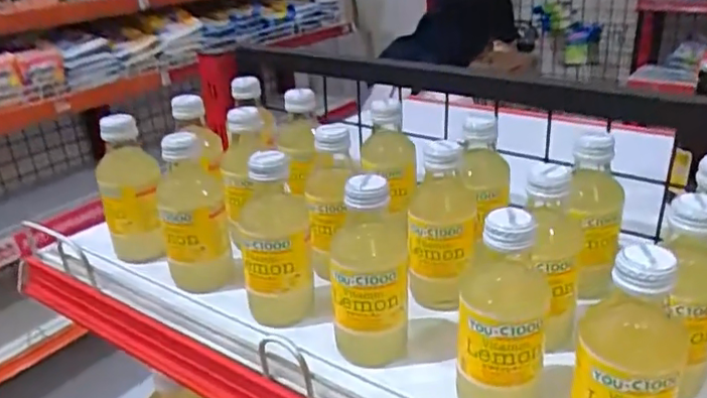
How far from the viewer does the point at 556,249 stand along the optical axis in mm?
382

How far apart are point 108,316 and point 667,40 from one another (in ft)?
6.056

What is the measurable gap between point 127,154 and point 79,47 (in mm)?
1123

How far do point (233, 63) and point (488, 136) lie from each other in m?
0.312

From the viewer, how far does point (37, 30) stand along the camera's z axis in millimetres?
1455

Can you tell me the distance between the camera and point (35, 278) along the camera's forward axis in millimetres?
571

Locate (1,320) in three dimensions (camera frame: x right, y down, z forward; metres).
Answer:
(-0.888, 0.310, 1.585)

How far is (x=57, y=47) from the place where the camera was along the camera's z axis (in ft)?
4.968

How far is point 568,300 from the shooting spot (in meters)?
0.398

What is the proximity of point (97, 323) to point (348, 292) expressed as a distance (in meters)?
0.252

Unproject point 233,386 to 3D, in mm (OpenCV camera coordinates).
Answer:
(-83, 131, 425)

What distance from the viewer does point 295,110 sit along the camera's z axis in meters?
0.589

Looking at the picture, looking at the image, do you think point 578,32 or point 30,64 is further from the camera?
point 578,32

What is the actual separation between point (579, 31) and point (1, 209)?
1.783 metres

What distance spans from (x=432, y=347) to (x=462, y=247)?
75 millimetres

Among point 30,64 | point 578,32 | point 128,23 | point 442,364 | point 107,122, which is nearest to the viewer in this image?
point 442,364

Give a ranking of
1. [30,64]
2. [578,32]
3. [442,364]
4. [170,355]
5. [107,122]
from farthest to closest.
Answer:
1. [578,32]
2. [30,64]
3. [107,122]
4. [170,355]
5. [442,364]

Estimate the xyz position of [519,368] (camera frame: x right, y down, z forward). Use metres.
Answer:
(0.093, 0.095, 0.336)

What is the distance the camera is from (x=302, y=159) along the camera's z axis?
59.3cm

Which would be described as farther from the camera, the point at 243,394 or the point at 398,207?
the point at 398,207

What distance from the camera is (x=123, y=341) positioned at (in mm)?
501

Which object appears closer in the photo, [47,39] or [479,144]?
[479,144]

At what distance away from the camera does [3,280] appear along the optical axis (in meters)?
1.782
